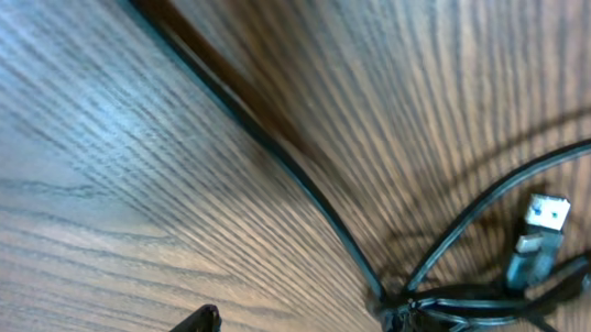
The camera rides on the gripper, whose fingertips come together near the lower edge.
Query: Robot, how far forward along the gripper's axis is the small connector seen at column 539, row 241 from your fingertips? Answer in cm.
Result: 5.5 cm
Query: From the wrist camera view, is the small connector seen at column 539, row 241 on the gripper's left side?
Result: nope
